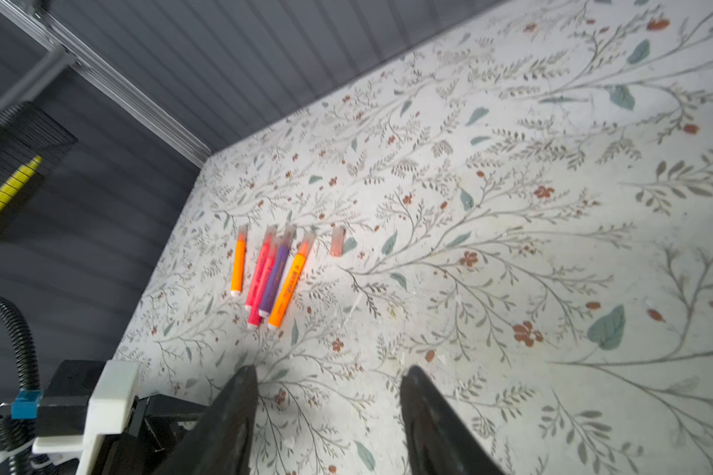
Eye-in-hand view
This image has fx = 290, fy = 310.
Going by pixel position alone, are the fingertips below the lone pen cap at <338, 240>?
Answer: Yes.
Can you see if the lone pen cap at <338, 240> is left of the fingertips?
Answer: No.
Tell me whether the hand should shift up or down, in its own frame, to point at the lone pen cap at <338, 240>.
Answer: Down.
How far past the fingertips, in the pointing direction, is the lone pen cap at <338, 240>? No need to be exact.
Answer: ~27 cm.
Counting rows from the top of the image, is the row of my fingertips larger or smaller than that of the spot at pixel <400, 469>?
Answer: Smaller.
